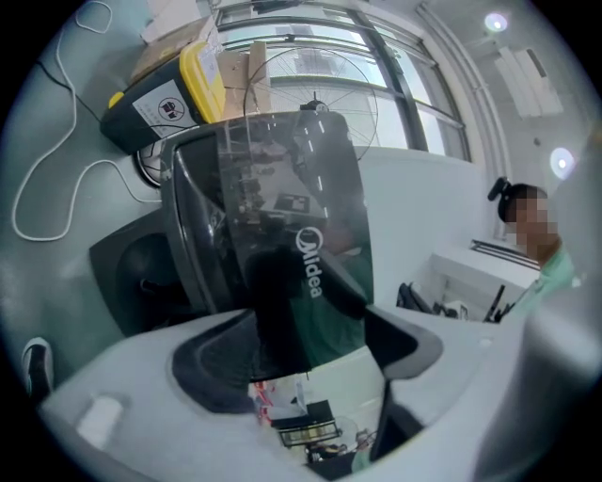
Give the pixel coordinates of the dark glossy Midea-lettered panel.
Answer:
(283,217)

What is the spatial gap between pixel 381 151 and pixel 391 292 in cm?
140.0

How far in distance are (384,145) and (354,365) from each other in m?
2.546

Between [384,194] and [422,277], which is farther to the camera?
[422,277]

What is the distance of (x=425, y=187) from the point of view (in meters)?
1.172

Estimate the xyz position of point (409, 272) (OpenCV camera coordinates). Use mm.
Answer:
(1140, 368, 1340)

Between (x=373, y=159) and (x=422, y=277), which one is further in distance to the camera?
(x=422, y=277)

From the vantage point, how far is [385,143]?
1.340 m

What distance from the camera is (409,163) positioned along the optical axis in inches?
43.03

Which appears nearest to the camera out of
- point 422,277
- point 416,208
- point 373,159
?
point 373,159

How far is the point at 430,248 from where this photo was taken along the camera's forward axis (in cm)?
133.5

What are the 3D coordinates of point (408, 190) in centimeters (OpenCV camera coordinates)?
(97.9, -46.4, 114.4)

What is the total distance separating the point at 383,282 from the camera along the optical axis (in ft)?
4.261

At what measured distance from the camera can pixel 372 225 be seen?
3.766 feet

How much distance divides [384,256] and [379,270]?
0.144m

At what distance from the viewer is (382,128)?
4.291 feet

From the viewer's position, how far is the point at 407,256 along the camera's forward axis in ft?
4.229

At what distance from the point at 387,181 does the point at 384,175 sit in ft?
0.183
